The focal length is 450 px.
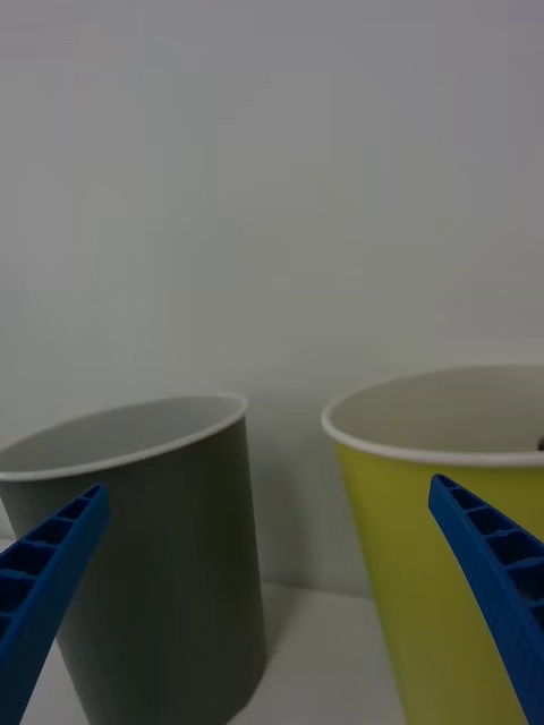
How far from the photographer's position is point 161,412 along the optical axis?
45.8 centimetres

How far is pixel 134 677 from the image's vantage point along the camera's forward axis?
12.04 inches

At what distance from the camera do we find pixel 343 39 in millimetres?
346

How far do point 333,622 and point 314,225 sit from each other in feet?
1.201

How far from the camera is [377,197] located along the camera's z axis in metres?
0.363

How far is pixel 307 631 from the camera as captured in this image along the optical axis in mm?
409

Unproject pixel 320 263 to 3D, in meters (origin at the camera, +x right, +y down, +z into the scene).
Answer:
(0.044, -0.090, 0.397)

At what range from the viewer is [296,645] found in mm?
396

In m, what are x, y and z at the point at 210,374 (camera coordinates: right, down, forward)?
(-0.064, 0.012, 0.477)

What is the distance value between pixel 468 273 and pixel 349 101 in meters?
0.168

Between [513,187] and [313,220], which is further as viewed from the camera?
[313,220]

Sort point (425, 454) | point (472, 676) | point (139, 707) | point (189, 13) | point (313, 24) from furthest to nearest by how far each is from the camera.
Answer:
point (189, 13), point (313, 24), point (139, 707), point (472, 676), point (425, 454)

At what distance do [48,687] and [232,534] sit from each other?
236 mm

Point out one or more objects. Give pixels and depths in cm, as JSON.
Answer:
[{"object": "gray bin", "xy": [159, 544], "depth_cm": 29.5}, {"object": "light green bin", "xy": [399, 555], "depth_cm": 23.0}]

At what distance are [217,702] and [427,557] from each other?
9.06 inches

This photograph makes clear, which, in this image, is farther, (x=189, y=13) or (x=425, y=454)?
(x=189, y=13)

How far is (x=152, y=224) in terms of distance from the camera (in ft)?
1.524

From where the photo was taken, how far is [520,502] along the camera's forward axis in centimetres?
18.3
